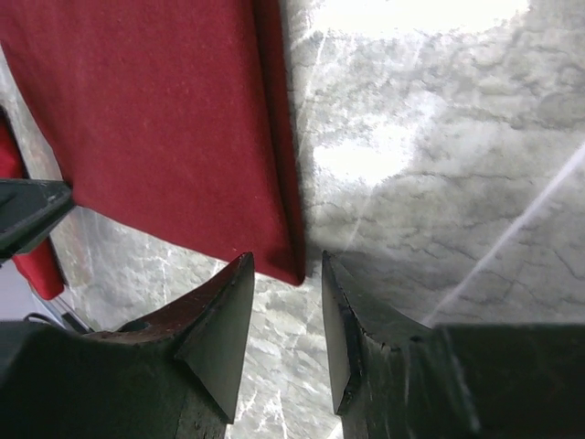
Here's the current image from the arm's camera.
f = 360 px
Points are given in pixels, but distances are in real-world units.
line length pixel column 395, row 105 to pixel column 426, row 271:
2.2 inches
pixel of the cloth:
column 156, row 119
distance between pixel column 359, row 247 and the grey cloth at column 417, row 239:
not in view
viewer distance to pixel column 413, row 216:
4.7 inches
